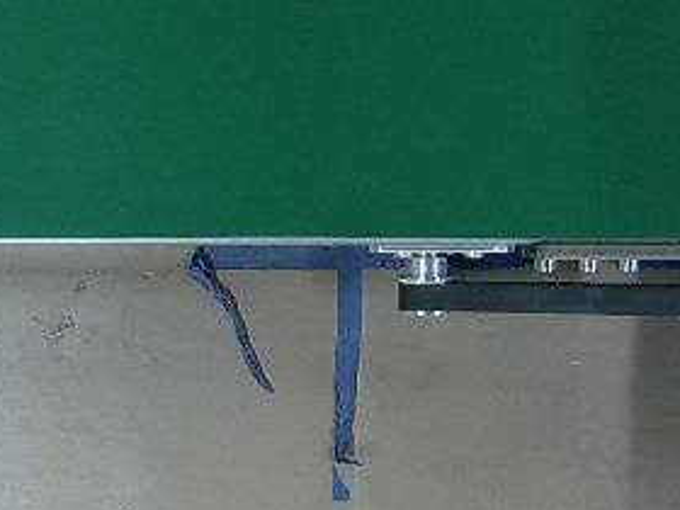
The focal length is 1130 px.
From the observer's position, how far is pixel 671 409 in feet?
1.562

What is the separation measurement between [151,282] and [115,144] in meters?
0.087

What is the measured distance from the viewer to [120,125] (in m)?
0.388

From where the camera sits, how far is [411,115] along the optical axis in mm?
395

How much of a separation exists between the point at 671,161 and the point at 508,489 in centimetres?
15.3

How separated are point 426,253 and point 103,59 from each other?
0.434ft

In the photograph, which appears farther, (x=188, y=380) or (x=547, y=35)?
(x=188, y=380)

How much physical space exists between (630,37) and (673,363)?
14.4 centimetres

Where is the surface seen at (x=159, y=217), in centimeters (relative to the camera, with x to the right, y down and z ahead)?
(-6.2, -1.3, 38.9)

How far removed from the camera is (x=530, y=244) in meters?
0.402

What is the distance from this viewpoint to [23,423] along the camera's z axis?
0.458 meters

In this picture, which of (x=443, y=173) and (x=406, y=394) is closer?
(x=443, y=173)

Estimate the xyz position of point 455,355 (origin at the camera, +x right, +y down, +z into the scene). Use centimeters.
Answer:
(4.7, 4.2, 46.9)

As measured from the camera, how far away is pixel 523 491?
47.3 centimetres

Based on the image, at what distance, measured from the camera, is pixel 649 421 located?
18.72 inches

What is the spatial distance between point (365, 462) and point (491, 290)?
0.101 metres

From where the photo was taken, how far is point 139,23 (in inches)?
15.28

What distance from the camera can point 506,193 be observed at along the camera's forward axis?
1.304 ft

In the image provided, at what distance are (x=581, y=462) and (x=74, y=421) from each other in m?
0.211

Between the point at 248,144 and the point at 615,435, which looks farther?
the point at 615,435

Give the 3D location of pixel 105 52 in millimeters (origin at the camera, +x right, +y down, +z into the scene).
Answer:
(-80, -69, 387)
